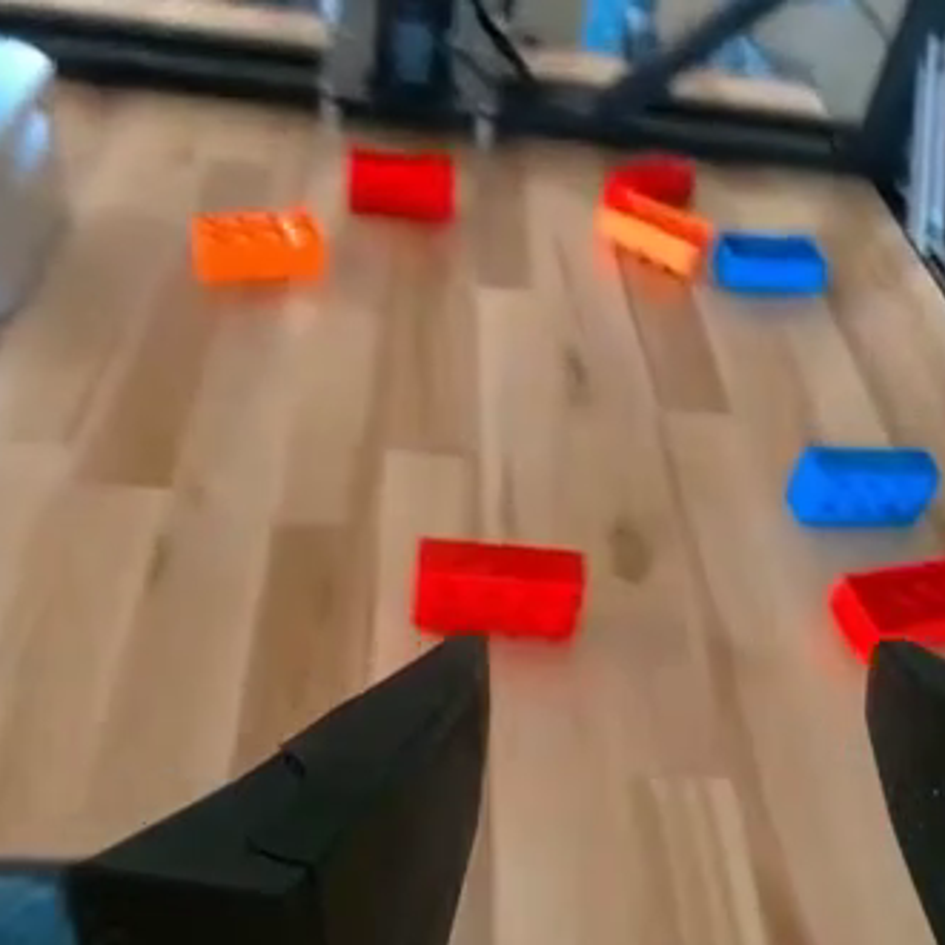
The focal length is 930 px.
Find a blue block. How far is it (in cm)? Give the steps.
Pixel: (863, 488)
Edge pixels: (788, 488), (934, 488)
Size in pixels = 934 − 788 = 146 px
Actual size ≈ 6.9 cm
Distance = focal length × actual size ÷ size in pixels = 930 × 6.9 ÷ 146 = 44.0 cm
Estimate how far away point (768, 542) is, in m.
0.425
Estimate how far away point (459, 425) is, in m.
0.440
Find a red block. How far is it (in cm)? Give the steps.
Pixel: (493, 588)
Edge pixels: (416, 584), (578, 598)
Size in pixels = √((578 − 416)² + (598 − 584)²) = 163 px
Actual size ≈ 6.0 cm
Distance = focal length × actual size ÷ size in pixels = 930 × 6.0 ÷ 163 = 34.2 cm
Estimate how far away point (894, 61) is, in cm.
67.7
